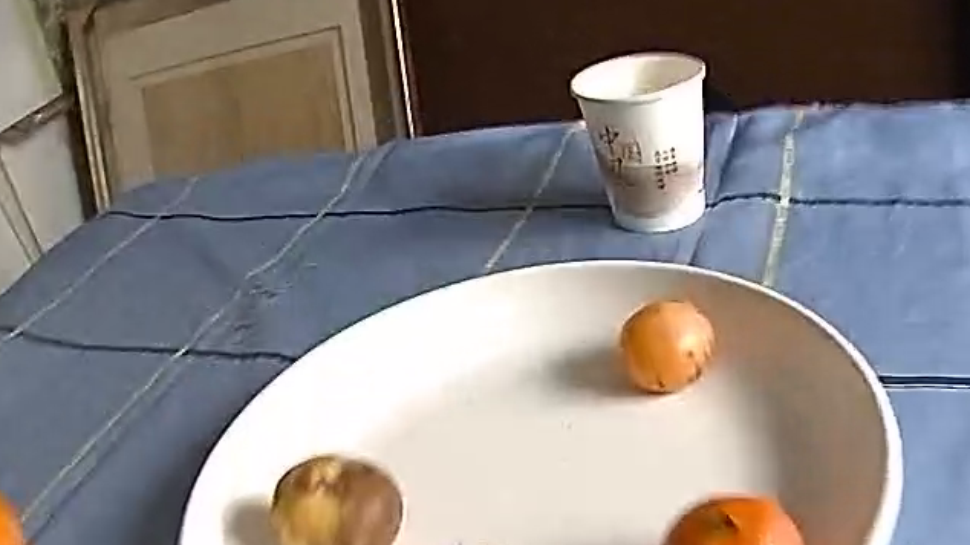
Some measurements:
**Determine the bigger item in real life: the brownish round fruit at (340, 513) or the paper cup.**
the paper cup

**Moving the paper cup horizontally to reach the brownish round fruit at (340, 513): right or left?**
left

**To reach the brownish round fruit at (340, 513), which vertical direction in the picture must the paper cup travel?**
down

